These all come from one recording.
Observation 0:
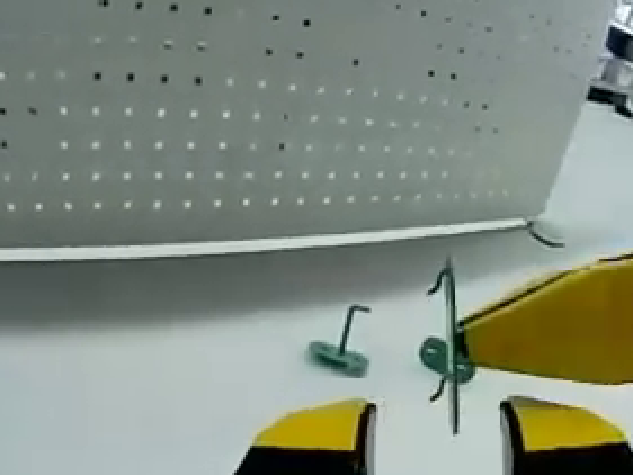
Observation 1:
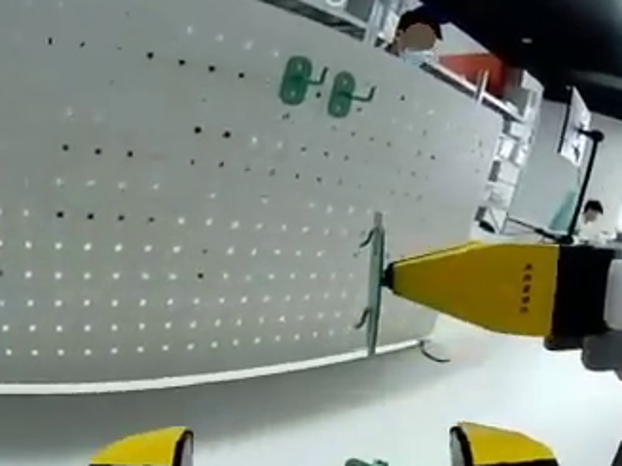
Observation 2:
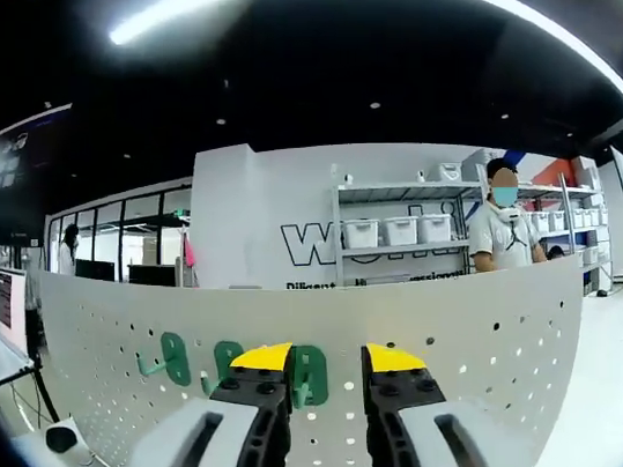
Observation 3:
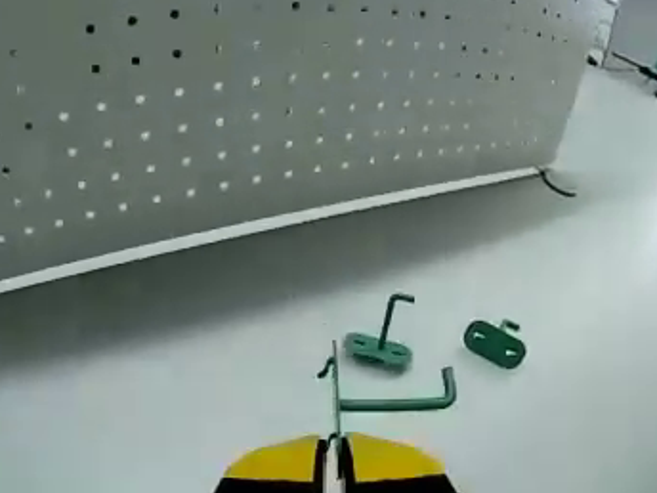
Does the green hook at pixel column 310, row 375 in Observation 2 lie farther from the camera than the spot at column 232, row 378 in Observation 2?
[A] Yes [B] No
[A] Yes
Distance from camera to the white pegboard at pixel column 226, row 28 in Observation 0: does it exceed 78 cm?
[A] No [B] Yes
[A] No
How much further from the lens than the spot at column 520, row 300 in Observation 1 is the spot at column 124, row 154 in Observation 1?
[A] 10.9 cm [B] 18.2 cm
[B] 18.2 cm
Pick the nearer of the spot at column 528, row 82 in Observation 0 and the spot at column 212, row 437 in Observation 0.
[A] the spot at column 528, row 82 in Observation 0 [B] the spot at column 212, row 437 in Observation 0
[B] the spot at column 212, row 437 in Observation 0
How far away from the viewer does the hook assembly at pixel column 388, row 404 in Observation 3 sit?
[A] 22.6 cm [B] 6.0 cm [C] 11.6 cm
[A] 22.6 cm
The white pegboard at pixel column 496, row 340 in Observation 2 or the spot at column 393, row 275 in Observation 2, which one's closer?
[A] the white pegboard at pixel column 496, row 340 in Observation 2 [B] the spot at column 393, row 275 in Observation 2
[A] the white pegboard at pixel column 496, row 340 in Observation 2
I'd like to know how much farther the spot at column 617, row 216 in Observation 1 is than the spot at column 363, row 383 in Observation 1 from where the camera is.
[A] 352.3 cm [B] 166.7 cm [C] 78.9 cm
[A] 352.3 cm
